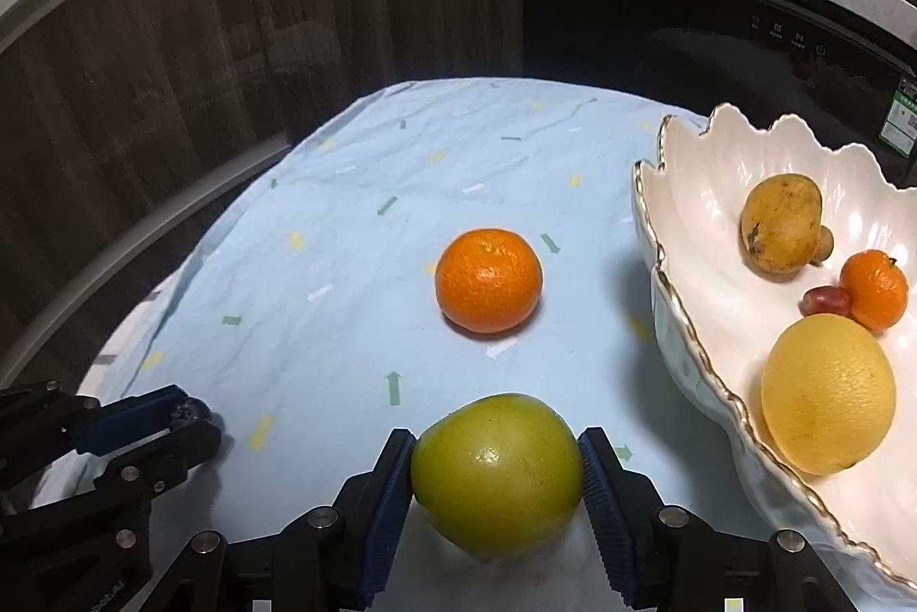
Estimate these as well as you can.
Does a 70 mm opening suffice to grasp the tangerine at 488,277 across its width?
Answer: yes
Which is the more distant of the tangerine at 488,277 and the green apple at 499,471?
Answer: the tangerine
